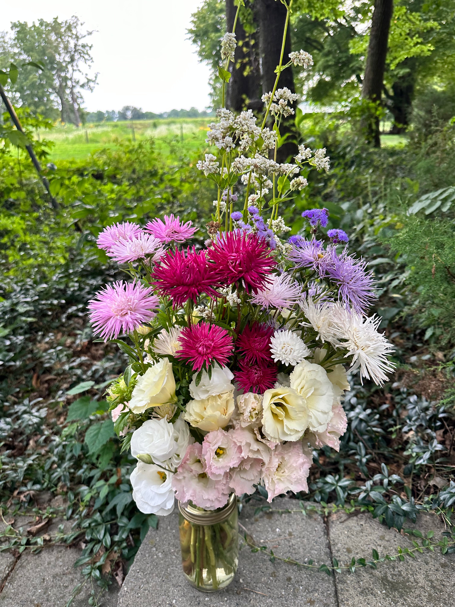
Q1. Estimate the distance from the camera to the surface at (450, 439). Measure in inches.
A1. Approximately 42.3 inches.

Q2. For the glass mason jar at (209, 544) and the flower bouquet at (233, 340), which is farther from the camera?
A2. The glass mason jar.

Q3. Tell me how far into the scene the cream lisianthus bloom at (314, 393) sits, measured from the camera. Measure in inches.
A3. Approximately 20.9 inches.

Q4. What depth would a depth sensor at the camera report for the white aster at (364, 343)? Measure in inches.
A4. Approximately 20.6 inches.

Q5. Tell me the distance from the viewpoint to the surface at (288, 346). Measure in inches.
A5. Approximately 20.5 inches.

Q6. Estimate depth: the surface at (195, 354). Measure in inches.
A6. Approximately 19.9 inches.

